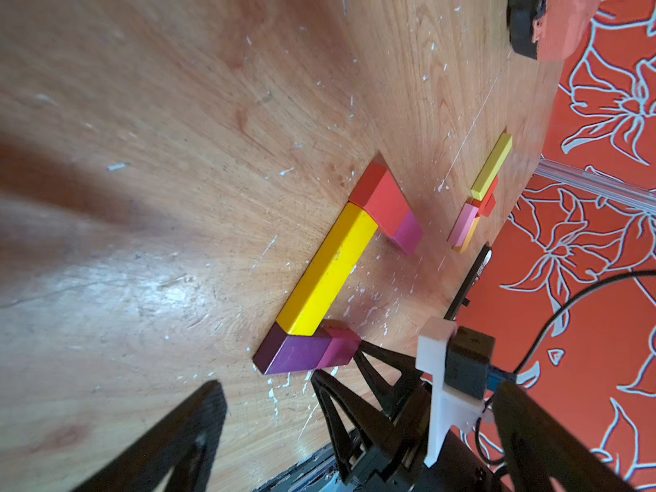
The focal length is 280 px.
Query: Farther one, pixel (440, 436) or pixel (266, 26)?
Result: Pixel (440, 436).
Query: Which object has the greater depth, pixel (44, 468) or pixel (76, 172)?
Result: Pixel (44, 468) lies farther out.
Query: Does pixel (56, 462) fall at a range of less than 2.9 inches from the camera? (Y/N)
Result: N
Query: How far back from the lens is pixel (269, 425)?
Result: Its depth is about 9.8 inches.
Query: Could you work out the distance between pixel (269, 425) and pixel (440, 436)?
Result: It's about 5.6 inches.
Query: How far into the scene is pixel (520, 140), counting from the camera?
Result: Pixel (520, 140) sits about 17.7 inches away.
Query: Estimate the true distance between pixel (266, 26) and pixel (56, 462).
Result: approx 7.3 inches
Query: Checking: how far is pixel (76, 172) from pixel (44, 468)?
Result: Estimated: 4.6 inches.
